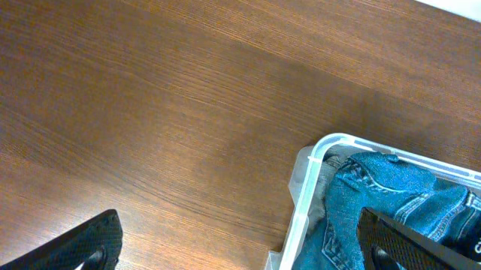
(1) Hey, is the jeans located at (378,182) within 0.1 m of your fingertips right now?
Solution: no
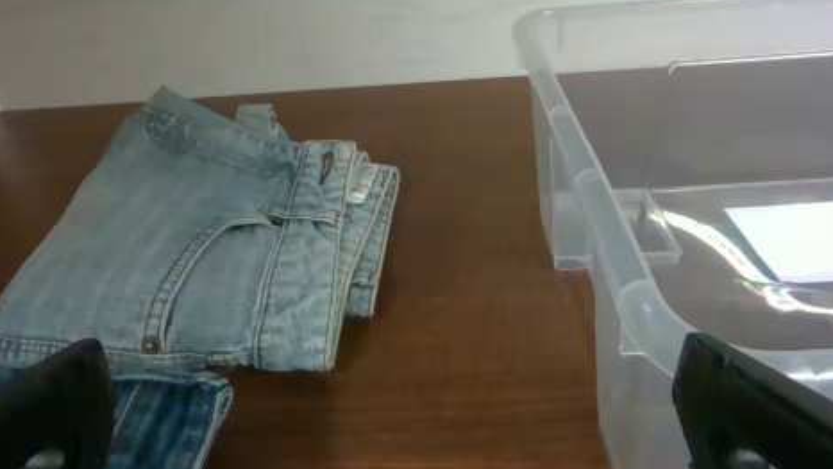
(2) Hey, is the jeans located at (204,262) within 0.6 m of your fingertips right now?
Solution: yes
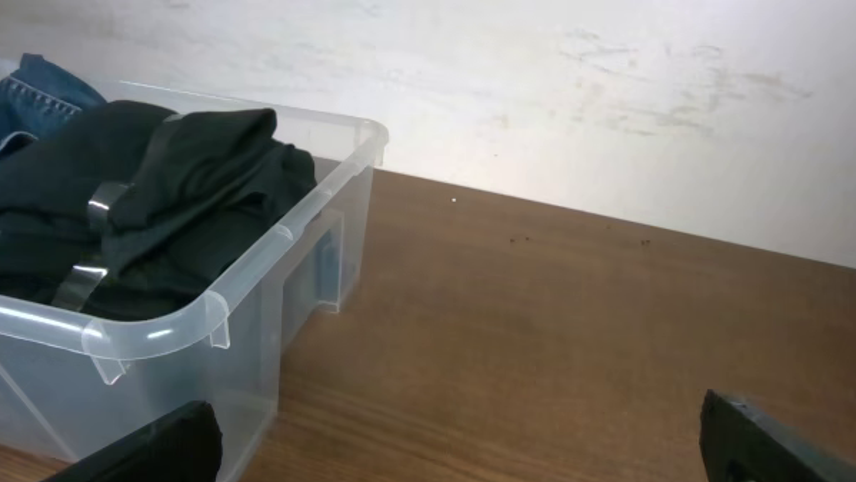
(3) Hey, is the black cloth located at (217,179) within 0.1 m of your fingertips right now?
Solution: no
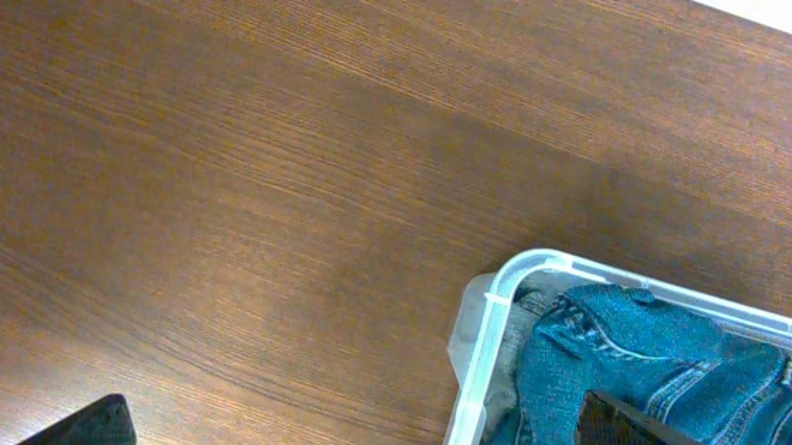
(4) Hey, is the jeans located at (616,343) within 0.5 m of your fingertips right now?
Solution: yes
